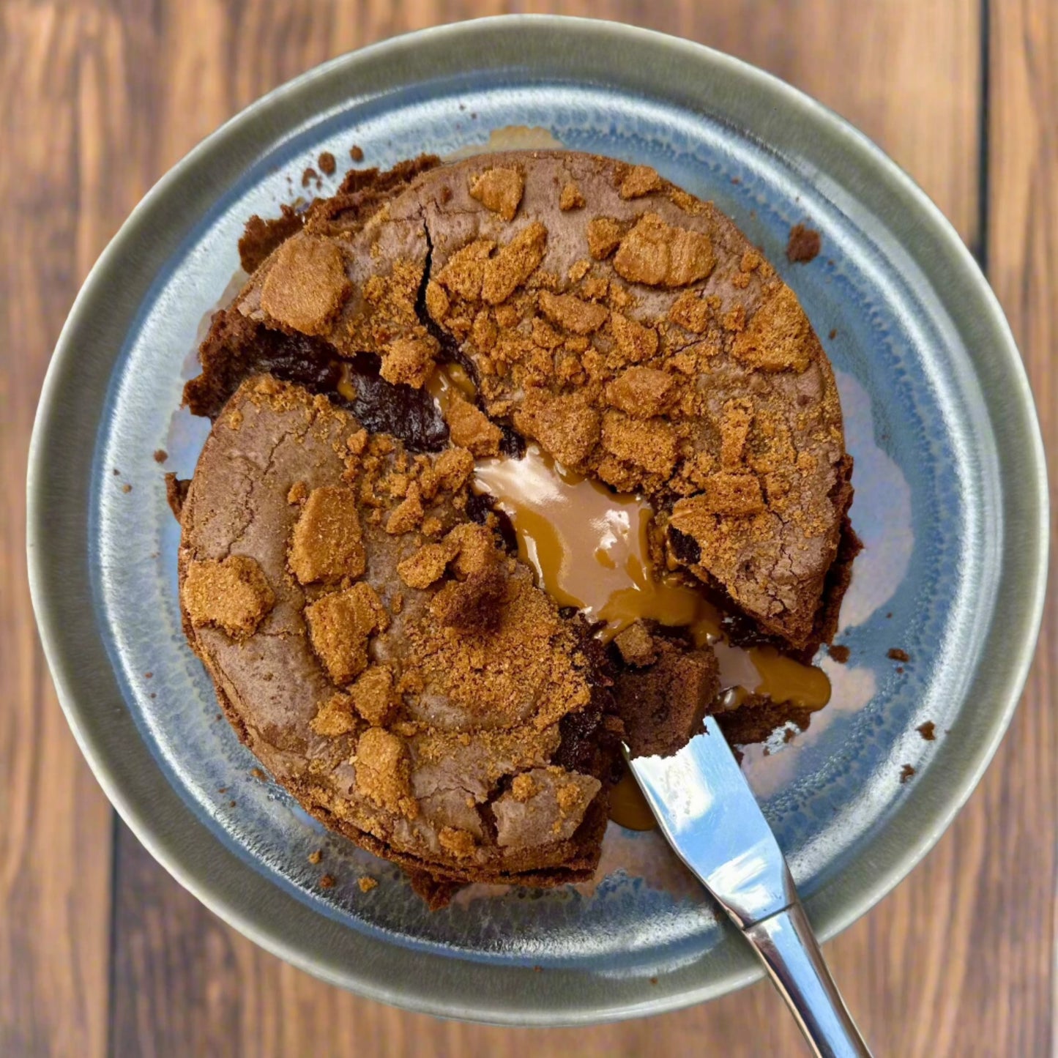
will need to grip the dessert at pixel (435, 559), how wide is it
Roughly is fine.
14 centimetres

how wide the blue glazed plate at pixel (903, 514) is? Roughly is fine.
22 centimetres

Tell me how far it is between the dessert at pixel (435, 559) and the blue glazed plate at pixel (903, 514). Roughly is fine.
11 centimetres

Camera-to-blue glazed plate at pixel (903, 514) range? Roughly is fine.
22 centimetres

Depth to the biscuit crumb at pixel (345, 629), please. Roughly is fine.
17 centimetres

